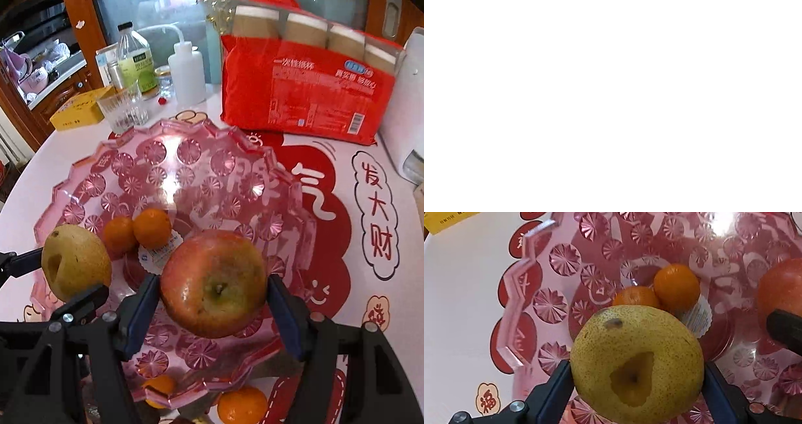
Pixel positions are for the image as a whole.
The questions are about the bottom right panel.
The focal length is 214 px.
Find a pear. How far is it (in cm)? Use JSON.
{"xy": [636, 366], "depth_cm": 9.3}
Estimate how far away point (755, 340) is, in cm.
17.6
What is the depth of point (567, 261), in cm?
17.2
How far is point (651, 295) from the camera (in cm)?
16.9
